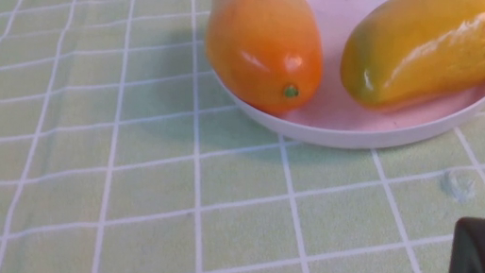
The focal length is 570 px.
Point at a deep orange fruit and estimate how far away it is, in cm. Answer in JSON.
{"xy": [261, 38], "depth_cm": 28.9}
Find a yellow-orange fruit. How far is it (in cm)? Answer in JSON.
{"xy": [434, 38], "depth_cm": 27.9}
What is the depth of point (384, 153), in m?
0.30
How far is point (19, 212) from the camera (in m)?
0.30
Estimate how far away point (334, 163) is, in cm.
30.0
